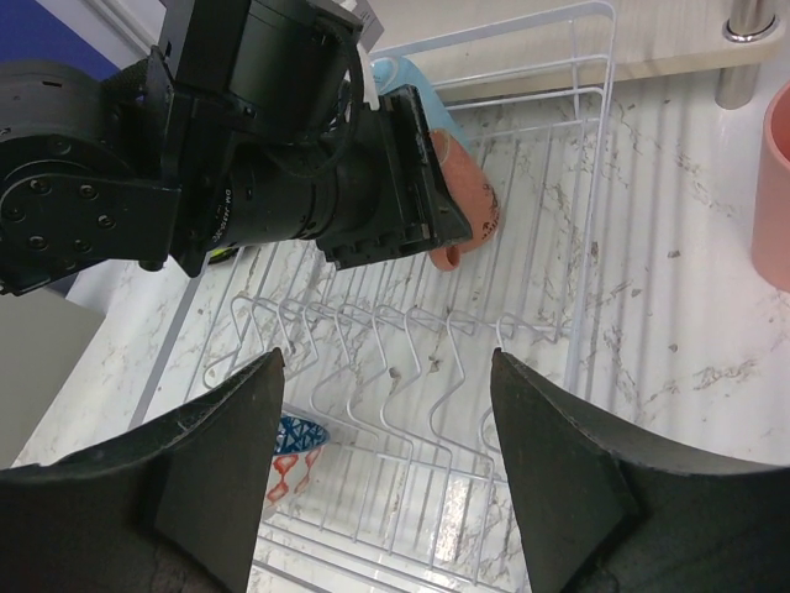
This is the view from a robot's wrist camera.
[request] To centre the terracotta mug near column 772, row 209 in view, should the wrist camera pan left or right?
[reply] Right
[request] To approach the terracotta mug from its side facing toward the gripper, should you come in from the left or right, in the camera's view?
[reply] Left
